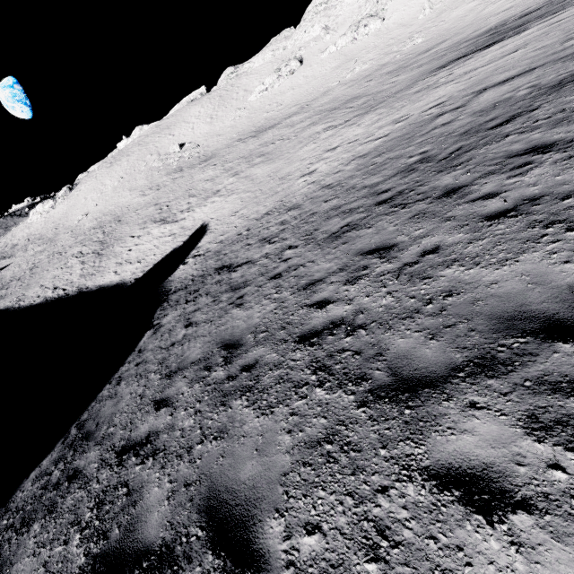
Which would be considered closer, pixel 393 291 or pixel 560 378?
pixel 560 378

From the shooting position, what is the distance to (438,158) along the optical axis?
954cm

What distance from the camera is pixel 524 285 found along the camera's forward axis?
3717mm

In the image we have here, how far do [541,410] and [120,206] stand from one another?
58603mm

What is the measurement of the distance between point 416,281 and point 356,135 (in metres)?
19.5

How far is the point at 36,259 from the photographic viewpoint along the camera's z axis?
154ft

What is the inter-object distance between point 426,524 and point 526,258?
367cm

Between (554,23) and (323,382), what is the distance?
24949 millimetres

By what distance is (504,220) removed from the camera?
16.6ft

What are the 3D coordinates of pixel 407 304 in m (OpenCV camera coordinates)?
(1.96, 0.28, 4.67)

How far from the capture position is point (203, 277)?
15.8 metres

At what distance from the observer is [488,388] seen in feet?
9.44

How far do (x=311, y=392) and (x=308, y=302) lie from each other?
2.71 metres

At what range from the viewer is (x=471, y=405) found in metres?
2.83

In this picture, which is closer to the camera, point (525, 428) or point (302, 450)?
point (525, 428)

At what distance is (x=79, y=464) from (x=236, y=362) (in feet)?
12.9

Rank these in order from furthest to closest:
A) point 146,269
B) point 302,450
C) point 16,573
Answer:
point 146,269 > point 16,573 > point 302,450

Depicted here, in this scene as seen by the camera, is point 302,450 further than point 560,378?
Yes

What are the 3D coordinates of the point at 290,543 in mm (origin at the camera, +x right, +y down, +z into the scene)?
(29, 2389, 2668)

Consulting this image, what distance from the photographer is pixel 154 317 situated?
14.5 m

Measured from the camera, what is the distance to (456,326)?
375 cm

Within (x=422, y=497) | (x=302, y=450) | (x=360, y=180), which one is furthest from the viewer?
(x=360, y=180)

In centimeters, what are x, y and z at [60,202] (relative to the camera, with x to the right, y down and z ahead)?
(-5390, -2017, 6831)
